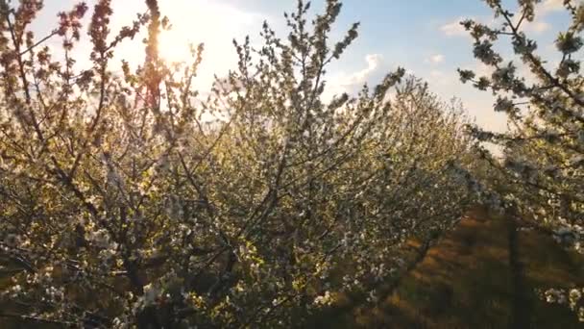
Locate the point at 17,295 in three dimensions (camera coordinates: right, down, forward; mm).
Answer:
(-3427, 1639, 6340)

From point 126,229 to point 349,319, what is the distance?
6.64 meters

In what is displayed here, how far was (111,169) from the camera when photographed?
5285 millimetres

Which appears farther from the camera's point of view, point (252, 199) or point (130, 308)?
point (252, 199)

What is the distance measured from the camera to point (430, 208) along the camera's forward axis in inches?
738

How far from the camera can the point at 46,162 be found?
519 centimetres

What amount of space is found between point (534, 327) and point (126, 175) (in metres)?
8.85

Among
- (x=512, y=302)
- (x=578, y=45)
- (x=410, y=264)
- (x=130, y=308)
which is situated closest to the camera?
(x=578, y=45)

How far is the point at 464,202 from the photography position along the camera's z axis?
21484 millimetres

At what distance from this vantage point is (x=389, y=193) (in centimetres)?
1128

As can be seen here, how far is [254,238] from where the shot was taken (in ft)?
26.3

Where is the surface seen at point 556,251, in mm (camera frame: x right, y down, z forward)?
(9154, 3007, 17547)

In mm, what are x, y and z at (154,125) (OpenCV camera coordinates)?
(-1527, -431, 5621)

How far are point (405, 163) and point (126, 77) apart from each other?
388 inches

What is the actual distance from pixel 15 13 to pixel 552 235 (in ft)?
19.9

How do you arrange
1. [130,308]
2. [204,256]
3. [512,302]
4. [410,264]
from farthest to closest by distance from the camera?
1. [410,264]
2. [512,302]
3. [204,256]
4. [130,308]

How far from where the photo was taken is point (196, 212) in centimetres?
790

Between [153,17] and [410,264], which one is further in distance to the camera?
[410,264]

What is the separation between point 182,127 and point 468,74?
9.95ft

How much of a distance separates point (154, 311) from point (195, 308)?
1189 millimetres

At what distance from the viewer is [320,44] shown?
7691 millimetres

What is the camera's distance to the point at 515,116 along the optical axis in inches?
239
